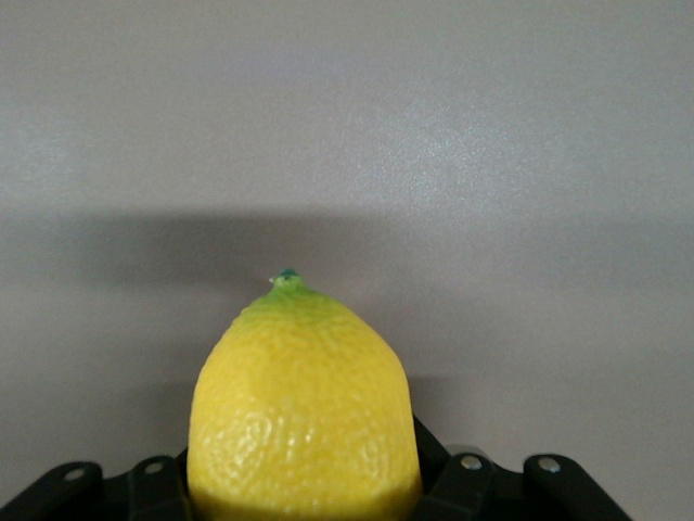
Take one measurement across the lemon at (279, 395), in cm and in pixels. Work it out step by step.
True size ≈ 6.0 cm
Edge pixels: (194, 395), (409, 395)
Size in the image = 409 - 194 = 215 px
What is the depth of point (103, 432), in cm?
17.8
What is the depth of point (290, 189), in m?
0.166
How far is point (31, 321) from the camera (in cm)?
17.1
